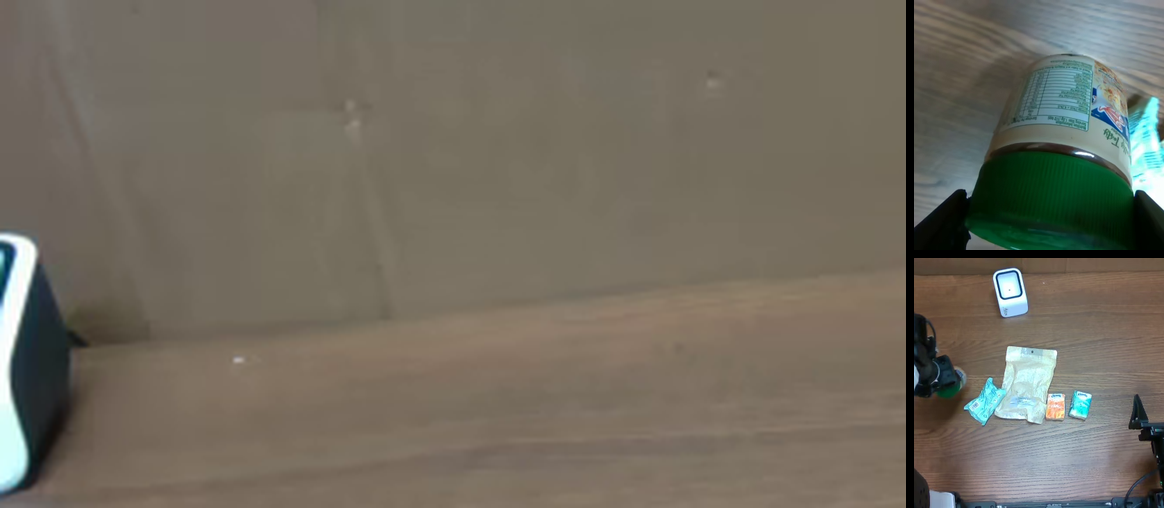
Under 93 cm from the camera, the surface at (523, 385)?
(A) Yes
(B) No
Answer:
A
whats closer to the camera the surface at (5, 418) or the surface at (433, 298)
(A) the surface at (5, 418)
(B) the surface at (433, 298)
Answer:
A
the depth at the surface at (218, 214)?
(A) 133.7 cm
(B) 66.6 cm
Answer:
B
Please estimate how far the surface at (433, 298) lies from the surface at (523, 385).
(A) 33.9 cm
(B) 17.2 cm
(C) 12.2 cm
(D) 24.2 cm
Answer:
C
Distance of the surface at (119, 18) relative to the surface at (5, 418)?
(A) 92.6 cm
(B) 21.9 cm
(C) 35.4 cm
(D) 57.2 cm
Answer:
B
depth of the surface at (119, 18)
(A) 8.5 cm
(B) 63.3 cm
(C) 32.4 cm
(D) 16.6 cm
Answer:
B
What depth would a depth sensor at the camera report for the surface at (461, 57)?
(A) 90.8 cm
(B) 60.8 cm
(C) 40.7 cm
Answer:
B
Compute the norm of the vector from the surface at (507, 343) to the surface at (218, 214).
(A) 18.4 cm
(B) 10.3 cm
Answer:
A
